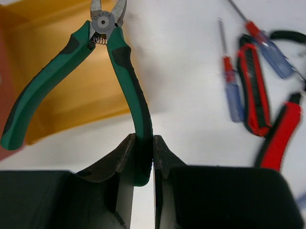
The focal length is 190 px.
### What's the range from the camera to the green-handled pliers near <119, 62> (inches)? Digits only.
5.4

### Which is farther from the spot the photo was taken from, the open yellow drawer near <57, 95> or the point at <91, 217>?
open yellow drawer near <57, 95>

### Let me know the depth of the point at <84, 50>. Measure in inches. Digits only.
5.6

